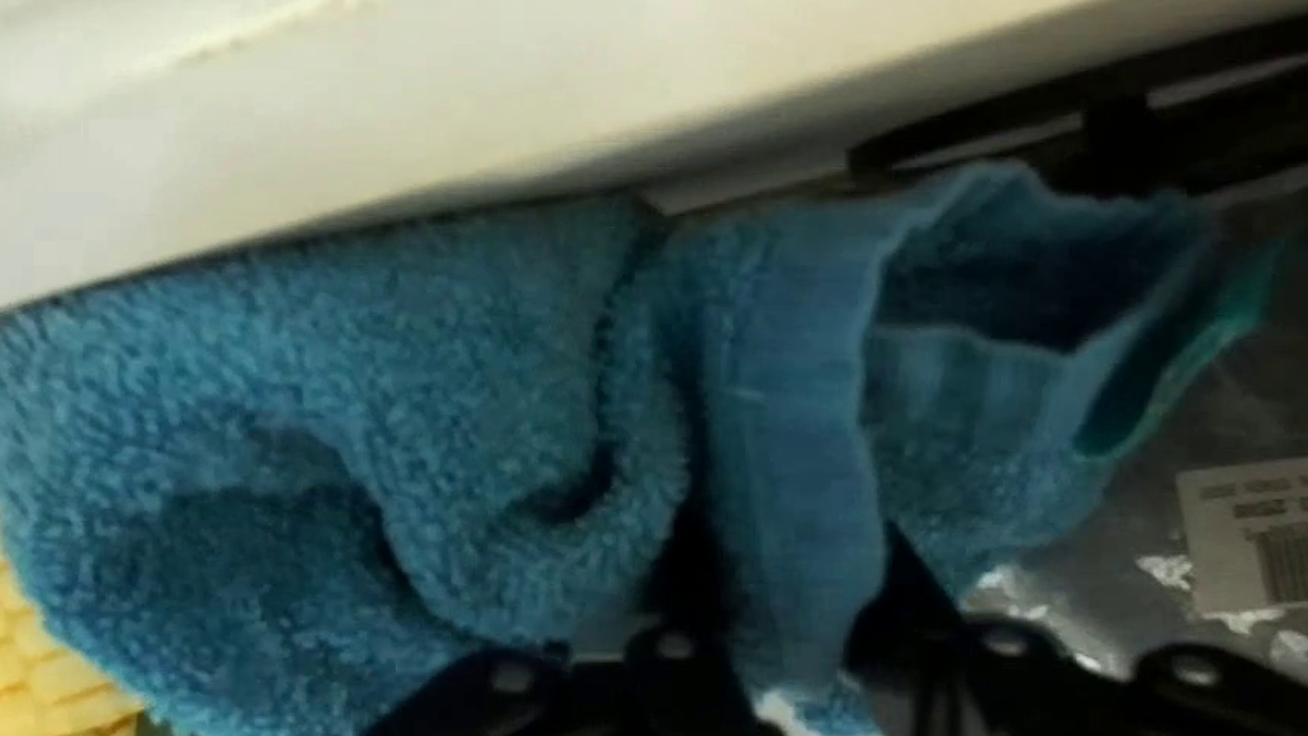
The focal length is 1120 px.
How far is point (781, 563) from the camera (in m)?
0.138
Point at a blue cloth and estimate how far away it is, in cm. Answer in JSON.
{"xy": [351, 446], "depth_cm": 13.0}
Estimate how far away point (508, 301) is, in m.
0.131
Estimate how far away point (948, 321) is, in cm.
15.0
